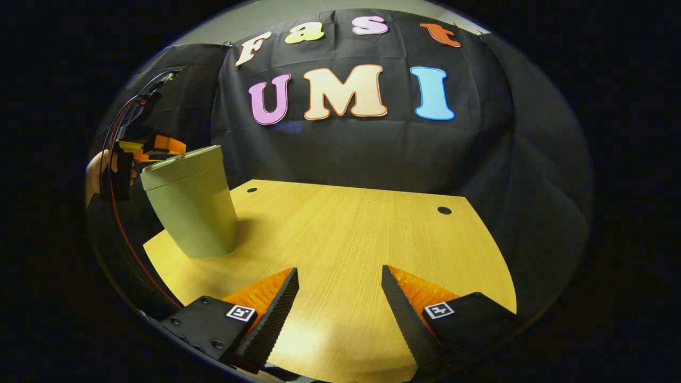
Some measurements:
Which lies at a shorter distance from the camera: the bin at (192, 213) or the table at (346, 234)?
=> The bin
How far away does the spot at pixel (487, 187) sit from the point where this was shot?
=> 58.1 centimeters
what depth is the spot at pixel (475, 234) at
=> 41.0 centimeters
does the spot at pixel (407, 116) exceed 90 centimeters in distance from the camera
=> No
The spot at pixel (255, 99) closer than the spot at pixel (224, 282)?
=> No
